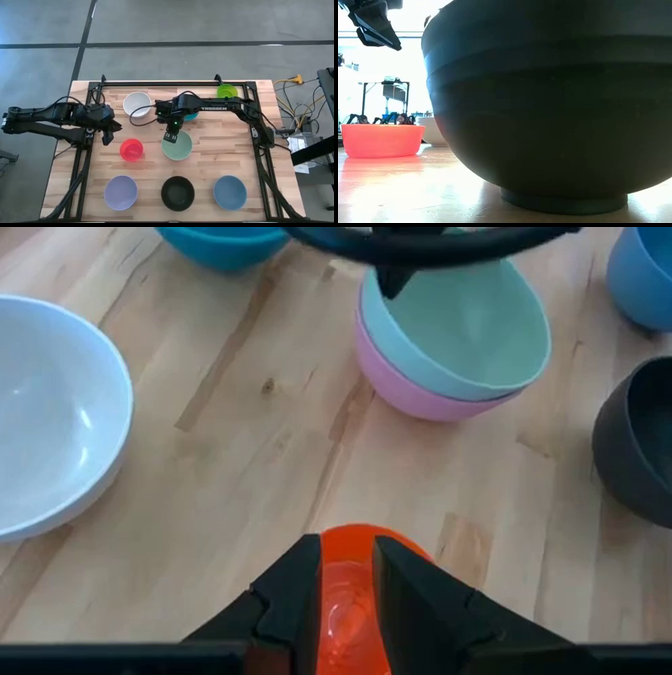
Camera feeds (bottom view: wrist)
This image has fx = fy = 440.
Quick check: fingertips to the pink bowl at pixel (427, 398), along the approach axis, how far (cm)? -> 22.2 centimeters.
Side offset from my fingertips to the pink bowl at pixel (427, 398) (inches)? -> Right by 3.0 inches.
